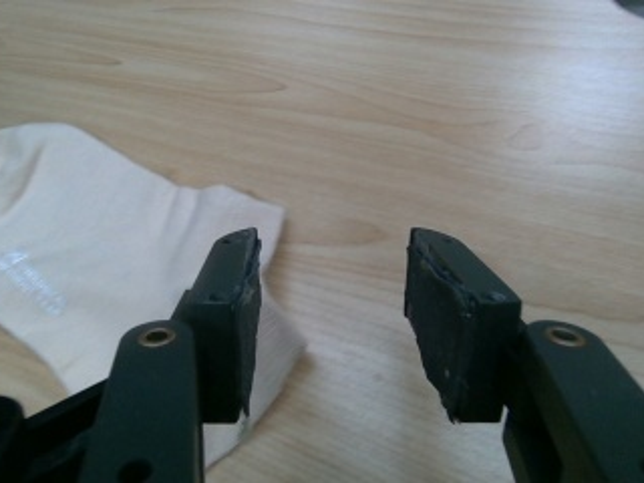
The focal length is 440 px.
distance camera to the surface at <325, 413> (millimetres) = 126
the surface at <367, 186> / the surface at <327, 419> distance (millimetres) = 84
front-most of the surface at <174, 29>, the surface at <216, 220> = surface at <216, 220>
d_depth(the surface at <367, 186>, the surface at <327, 419>) (millimetres) = 41
larger camera distance the surface at <584, 127> or the surface at <584, 27> = surface at <584, 27>
